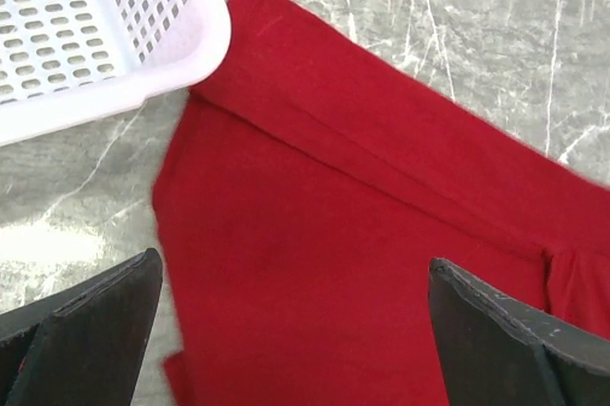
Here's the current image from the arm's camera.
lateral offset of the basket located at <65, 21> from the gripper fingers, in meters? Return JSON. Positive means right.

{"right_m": -0.163}

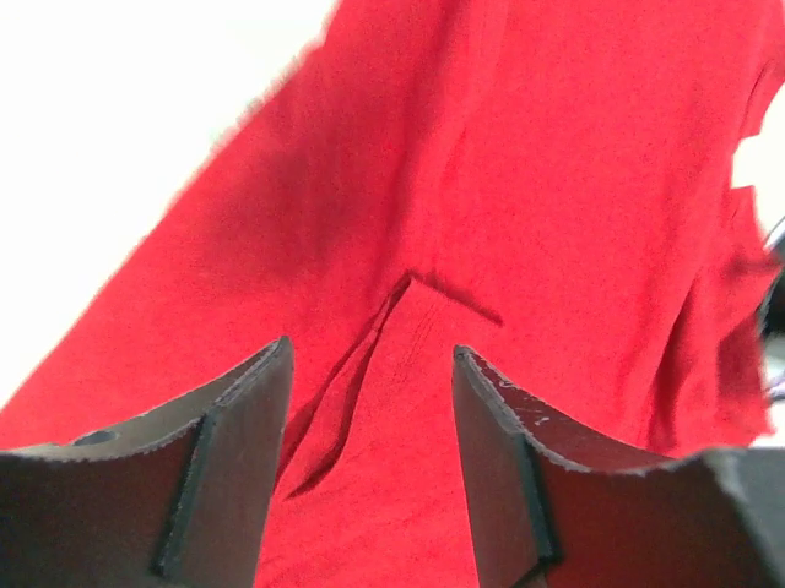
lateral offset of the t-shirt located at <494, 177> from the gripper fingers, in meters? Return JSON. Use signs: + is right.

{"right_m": 0.061}

